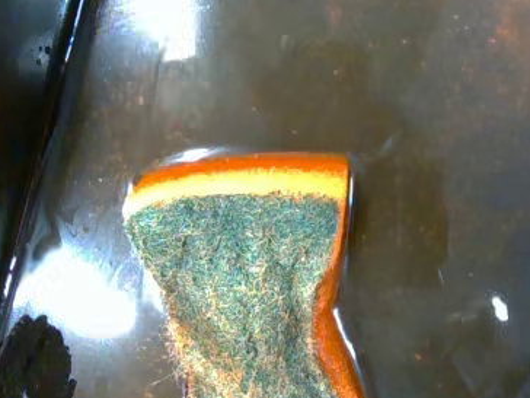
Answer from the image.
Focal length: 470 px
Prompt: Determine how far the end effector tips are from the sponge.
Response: 3.0 centimetres

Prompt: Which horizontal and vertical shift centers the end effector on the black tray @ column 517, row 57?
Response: right by 5.7 centimetres; up by 4.8 centimetres

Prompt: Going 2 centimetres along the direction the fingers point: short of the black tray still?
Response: yes

